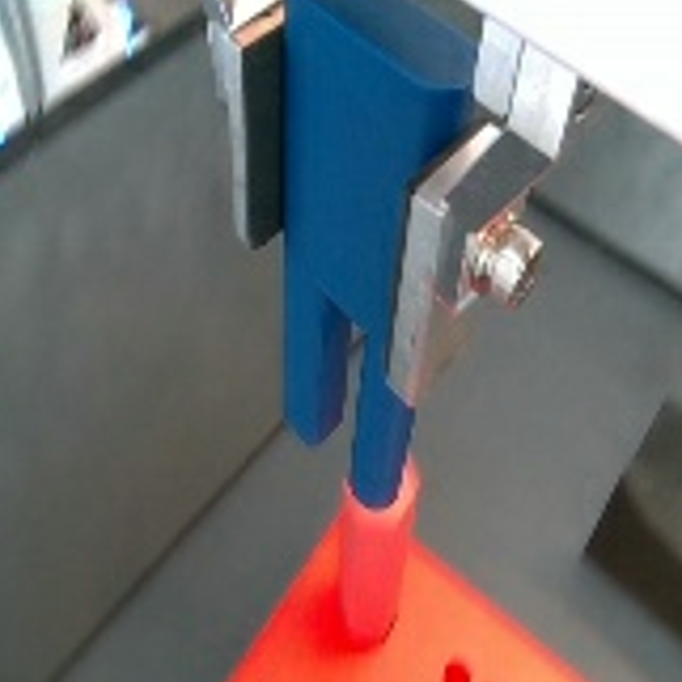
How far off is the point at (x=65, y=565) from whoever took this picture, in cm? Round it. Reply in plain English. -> The point at (x=65, y=565) appears at a camera distance of 40 cm.
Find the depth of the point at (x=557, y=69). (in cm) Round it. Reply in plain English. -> The camera is separated from the point at (x=557, y=69) by 10 cm.
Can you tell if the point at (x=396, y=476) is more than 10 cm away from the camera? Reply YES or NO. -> YES
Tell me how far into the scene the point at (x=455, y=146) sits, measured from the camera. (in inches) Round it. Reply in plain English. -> The point at (x=455, y=146) lies at roughly 5 in from the camera.
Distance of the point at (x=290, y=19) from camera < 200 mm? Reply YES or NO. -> YES
